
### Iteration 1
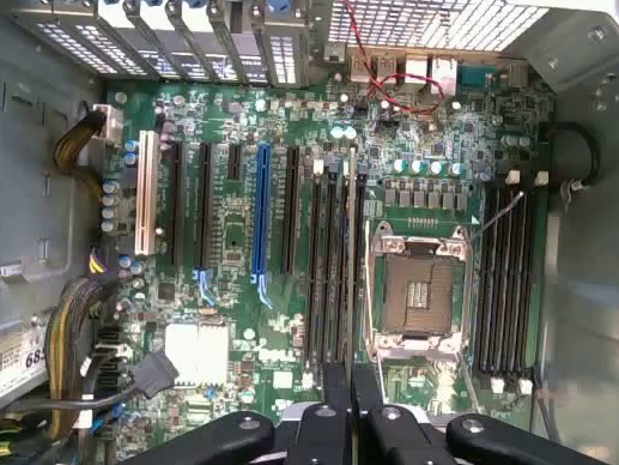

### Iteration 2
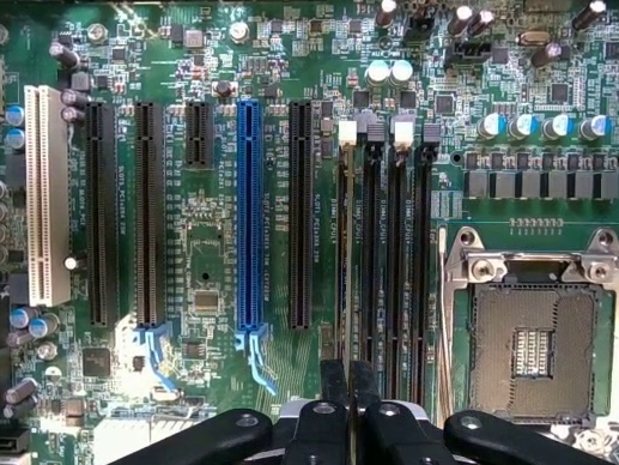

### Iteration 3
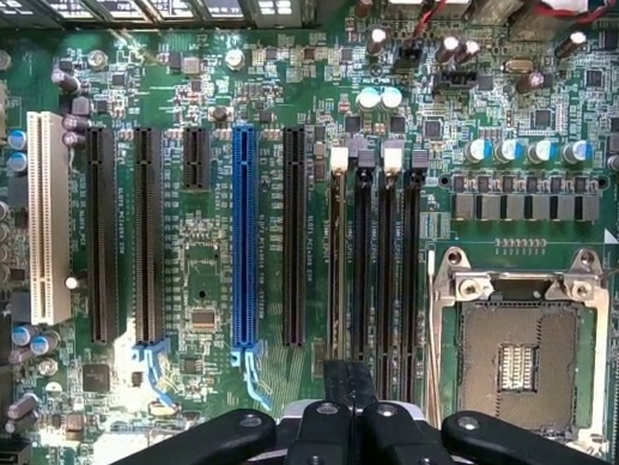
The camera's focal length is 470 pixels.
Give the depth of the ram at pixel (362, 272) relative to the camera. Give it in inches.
About 7.7in
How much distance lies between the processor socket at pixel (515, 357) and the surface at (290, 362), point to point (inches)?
About 3.8in
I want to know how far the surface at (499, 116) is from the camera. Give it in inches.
About 7.7in
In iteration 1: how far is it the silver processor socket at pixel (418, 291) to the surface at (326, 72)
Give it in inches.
About 6.7in
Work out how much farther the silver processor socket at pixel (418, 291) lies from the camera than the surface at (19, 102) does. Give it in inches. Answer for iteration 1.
About 3.6in
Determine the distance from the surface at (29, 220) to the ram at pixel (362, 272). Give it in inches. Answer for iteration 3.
About 5.3in
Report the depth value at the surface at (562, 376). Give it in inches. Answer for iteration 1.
About 12.5in
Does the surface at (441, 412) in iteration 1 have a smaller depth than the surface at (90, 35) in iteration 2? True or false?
False
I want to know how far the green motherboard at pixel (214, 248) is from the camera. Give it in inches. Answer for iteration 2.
About 7.6in
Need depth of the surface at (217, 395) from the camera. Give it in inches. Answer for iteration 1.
About 13.3in
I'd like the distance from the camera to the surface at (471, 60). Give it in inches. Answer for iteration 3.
About 7.7in
